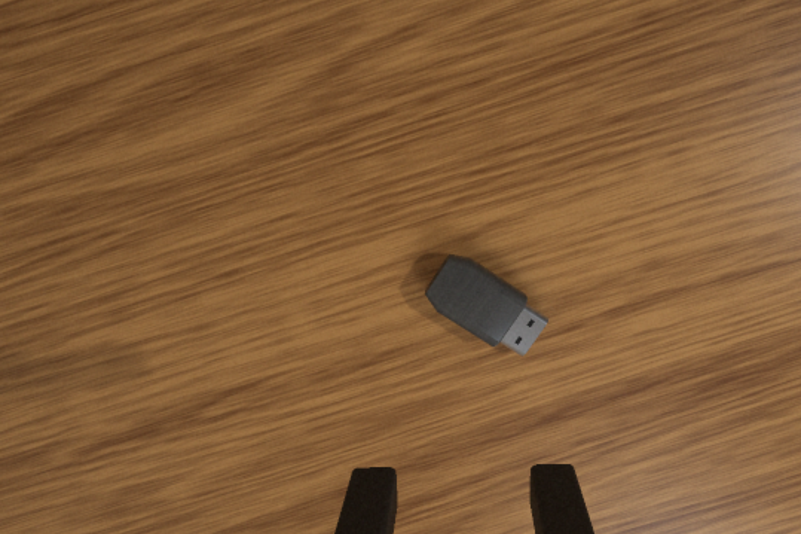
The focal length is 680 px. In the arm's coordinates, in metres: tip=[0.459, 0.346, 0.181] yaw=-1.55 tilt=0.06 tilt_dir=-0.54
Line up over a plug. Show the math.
Plug: at (485, 304)
Where the gripper would land: (451, 326)
Gap right in the picture ≈ 0.010 m
Gap up in the picture ≈ 0.010 m
Picture right, in the arm's axes = (cos(yaw), sin(yaw)) = (cos(-1.55), sin(-1.55)) = (0.021, -1.000)
Picture up, in the arm's axes = (-sin(yaw), cos(yaw)) = (1.000, 0.021)
Move = gap right · picture right + gap up · picture up = 0.010 · (0.021, -1.000) + 0.010 · (1.000, 0.021) = (0.010, -0.010) m
Goal = tip + move = (0.459, 0.346) + (0.010, -0.010) = (0.469, 0.336) m
Length of the move = √(0.010² + (-0.010)²) = 0.014 m
Lined up before moving (within 0.02 m)? 0.014 < 0.02, so yes
